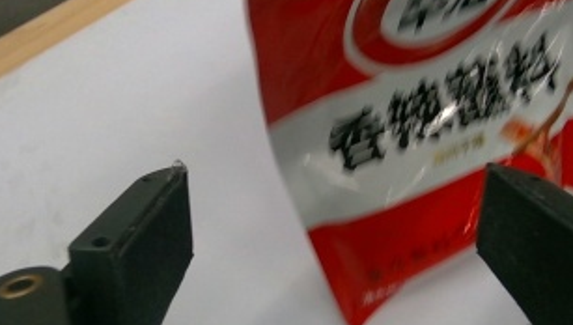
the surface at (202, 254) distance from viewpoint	24.1 cm
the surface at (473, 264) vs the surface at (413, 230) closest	the surface at (413, 230)
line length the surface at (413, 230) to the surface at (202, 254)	12.4 cm
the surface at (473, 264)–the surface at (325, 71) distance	14.1 cm
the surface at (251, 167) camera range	27.0 cm
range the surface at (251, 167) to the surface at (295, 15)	14.0 cm
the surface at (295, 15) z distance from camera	14.4 cm
